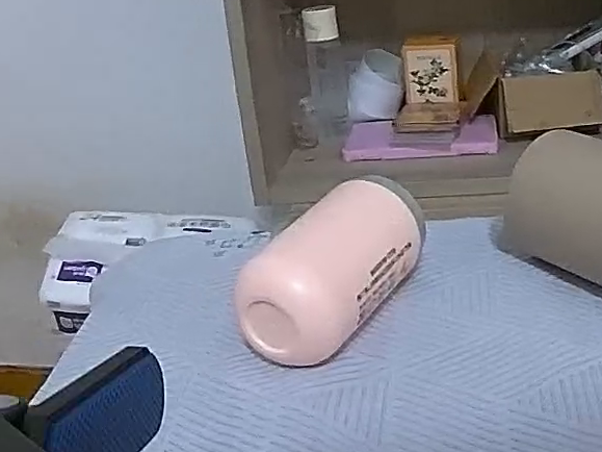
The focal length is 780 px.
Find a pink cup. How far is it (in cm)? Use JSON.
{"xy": [320, 279], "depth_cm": 35.3}
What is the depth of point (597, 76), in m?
0.863
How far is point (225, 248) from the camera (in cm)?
50.0
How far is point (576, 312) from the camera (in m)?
0.394
